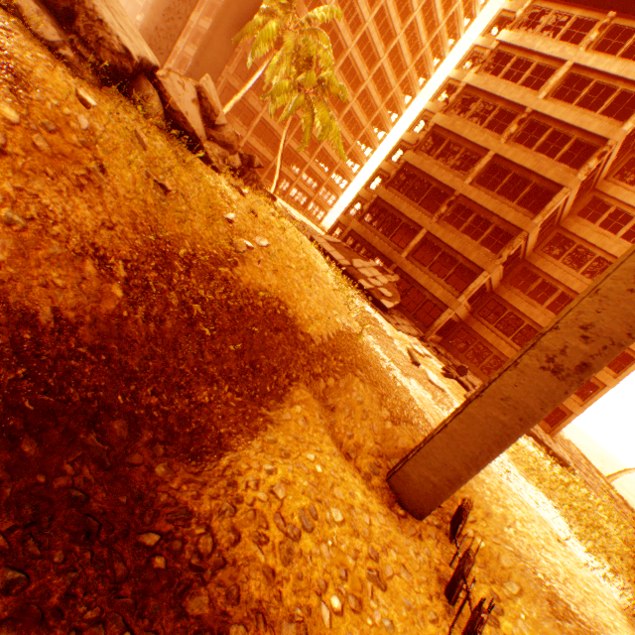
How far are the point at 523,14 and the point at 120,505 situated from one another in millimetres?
31443

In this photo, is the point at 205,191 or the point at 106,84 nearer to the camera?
the point at 106,84

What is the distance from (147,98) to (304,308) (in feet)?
19.3

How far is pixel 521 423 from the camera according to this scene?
6.39 meters

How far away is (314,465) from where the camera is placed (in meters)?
6.32

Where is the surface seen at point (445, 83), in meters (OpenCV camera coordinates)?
(11.16, -20.30, 27.58)

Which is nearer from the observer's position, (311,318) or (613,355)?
(613,355)

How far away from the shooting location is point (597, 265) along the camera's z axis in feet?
77.4

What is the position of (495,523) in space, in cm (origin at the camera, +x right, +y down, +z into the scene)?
(464, 536, 827)

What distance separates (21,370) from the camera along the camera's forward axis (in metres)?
3.42

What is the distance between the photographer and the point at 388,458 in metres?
8.52

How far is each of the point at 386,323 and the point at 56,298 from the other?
13.7 meters

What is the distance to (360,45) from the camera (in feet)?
133

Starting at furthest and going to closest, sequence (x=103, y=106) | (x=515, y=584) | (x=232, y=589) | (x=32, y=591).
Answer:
(x=515, y=584) > (x=103, y=106) > (x=232, y=589) > (x=32, y=591)

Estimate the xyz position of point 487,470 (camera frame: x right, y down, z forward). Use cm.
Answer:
(543, 490, 1014)

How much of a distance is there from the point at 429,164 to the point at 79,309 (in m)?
23.3

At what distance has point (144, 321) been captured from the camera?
5105 millimetres

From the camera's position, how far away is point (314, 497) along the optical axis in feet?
18.2

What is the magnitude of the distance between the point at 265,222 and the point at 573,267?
28938 millimetres

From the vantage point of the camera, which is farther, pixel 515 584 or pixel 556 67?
pixel 556 67

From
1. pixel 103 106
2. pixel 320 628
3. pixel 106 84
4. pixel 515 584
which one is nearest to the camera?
pixel 320 628

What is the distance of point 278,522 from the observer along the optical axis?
4.76 metres

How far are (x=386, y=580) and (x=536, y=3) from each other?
31140mm
